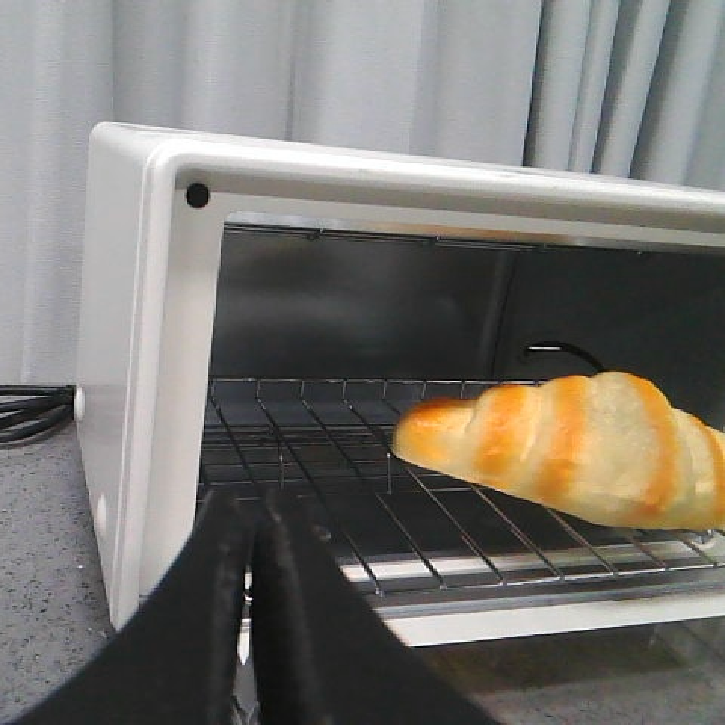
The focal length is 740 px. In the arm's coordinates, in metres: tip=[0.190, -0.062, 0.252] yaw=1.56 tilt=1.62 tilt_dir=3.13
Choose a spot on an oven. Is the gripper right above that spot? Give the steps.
Oven: at (147, 378)
Going straight down, the gripper lands: below the image
Offset right in the image ~ -0.034 m
Offset up in the image ~ 0.135 m
Image right, in the arm's axes = (cos(yaw), sin(yaw)) = (cos(1.56), sin(1.56)) = (0.011, 1.000)
Image up, in the arm's axes = (-sin(yaw), cos(yaw)) = (-1.000, 0.011)
Move = offset right * image right + offset up * image up = -0.034 * (0.011, 1.000) + 0.135 * (-1.000, 0.011) = (-0.135, -0.033) m
Goal = tip + move = (0.190, -0.062) + (-0.135, -0.033) = (0.055, -0.095) m
Distance to move = sqrt((-0.135)**2 + (-0.033)**2) = 0.139 m
Lined up (within 0.02 m)? 0.139 >= 0.02, so no
